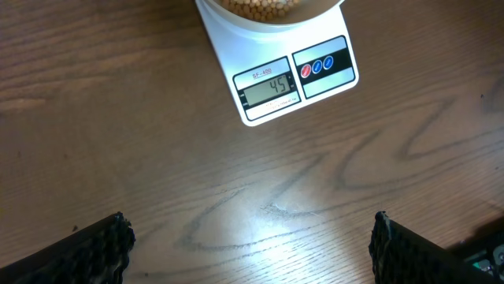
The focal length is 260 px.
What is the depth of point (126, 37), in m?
0.286
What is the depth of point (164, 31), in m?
0.291
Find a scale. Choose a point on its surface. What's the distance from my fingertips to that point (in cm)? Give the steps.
Where the fingertips would meet: pixel (252, 232), depth ≈ 9.5 cm
Scale: pixel (295, 79), depth ≈ 29.5 cm
Forward = object depth - fingertip depth = 29.5 - 9.5 = 20.0 cm
Right of the fingertips ≈ 4.8 cm
Down from the fingertips ≈ -10.6 cm
Straight-line distance = √(forward² + right² + down²) = √(20.0² + 4.8² + (-10.6)²) = 23.1 cm
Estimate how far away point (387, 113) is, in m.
0.330
